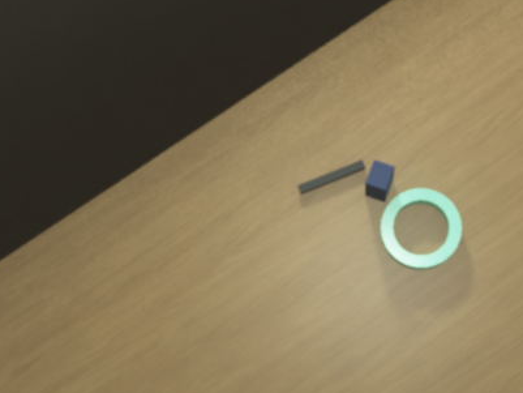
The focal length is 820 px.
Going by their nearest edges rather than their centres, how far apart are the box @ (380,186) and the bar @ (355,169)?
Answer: 1.3 cm
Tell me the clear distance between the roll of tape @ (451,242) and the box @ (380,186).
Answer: 0.9 cm
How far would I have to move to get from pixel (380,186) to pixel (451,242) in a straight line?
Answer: 12.4 cm
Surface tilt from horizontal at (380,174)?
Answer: 0°
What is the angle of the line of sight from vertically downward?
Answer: 16°
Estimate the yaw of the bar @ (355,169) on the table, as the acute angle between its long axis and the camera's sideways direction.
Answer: 21°
